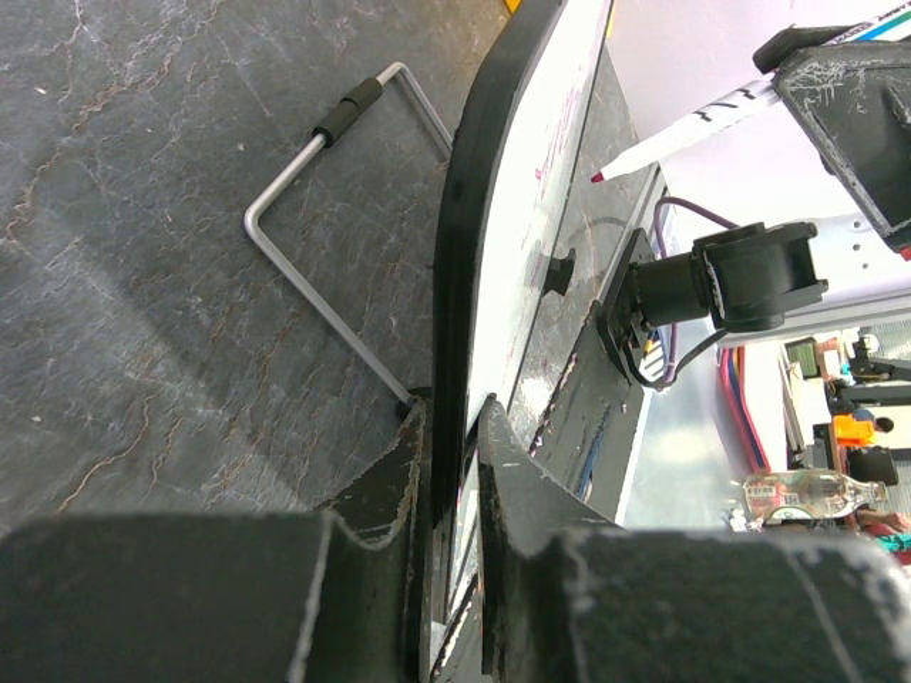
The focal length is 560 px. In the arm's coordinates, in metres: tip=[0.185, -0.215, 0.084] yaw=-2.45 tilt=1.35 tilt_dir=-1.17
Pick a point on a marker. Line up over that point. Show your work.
Marker: pixel (757, 96)
Spot straight below the gripper: (276, 446)
Gap right in the image ≈ 0.065 m
Gap up in the image ≈ 0.108 m
Image right, in the arm's axes = (cos(yaw), sin(yaw)) = (cos(-2.45), sin(-2.45)) = (-0.770, -0.638)
Image up, in the arm's axes = (-sin(yaw), cos(yaw)) = (0.638, -0.770)
Move = gap right * image right + gap up * image up = 0.065 * (-0.770, -0.638) + 0.108 * (0.638, -0.770) = (0.019, -0.125) m
Goal = tip + move = (0.185, -0.215) + (0.019, -0.125) = (0.204, -0.340) m
Length of the move = sqrt(0.019^2 + (-0.125)^2) = 0.126 m
Lined up already (within 0.02 m)? 0.126 >= 0.02, so no
